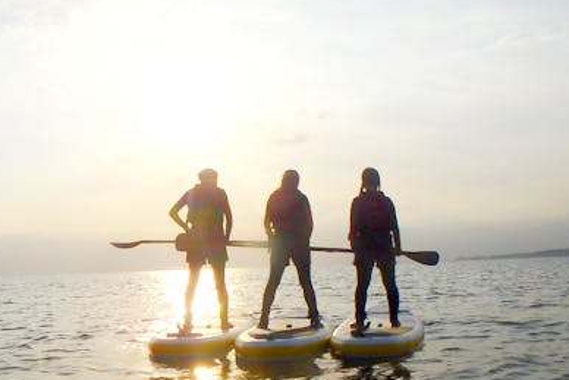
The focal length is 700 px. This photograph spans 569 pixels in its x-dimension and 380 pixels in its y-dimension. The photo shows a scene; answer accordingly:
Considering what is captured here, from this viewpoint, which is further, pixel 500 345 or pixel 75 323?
pixel 75 323

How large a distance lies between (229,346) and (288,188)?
3439 mm

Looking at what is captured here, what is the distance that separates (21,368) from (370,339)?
22.6ft

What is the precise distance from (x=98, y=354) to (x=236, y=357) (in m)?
3.96

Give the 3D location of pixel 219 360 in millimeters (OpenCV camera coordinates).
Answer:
(-1291, 3339, 13813)

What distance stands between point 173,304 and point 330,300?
10.5 metres

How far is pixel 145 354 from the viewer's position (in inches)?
603

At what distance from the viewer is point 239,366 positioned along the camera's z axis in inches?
511

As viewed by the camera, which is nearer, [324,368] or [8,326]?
[324,368]

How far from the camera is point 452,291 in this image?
131 feet

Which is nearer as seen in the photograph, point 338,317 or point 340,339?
point 340,339

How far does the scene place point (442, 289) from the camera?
42261 millimetres

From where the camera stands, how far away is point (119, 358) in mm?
14820

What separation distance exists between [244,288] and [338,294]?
26.1m

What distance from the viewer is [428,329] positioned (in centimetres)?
1881

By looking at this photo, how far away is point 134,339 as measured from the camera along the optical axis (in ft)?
61.3

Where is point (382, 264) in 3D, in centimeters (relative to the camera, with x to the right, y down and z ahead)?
(187, 144, 1375)

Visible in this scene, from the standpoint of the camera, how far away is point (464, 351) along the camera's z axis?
14.3 metres

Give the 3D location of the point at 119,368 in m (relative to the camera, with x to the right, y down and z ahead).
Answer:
(-3.17, 3.43, 13.36)

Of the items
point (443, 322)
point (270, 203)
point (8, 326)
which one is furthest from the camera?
point (8, 326)

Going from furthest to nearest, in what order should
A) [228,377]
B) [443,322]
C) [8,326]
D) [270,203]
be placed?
[8,326]
[443,322]
[270,203]
[228,377]

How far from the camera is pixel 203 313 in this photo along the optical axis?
29905 millimetres

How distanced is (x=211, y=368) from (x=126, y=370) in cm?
167
